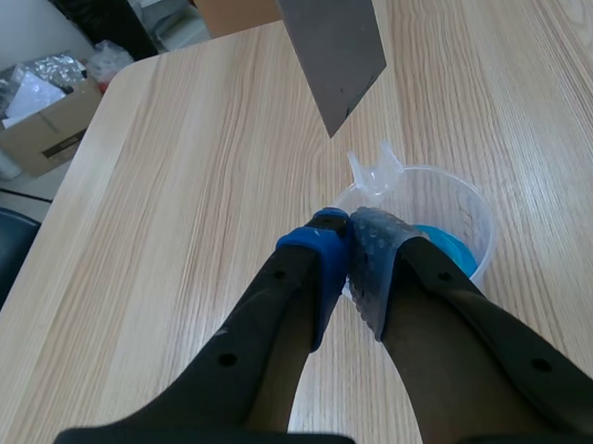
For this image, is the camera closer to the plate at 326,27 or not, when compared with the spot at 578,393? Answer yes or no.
no
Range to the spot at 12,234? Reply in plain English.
Roughly 0.469 meters from the viewpoint.
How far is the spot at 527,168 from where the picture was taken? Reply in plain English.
The spot at 527,168 sits about 0.332 meters away.
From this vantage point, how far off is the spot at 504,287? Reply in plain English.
I'd say 0.284 meters.
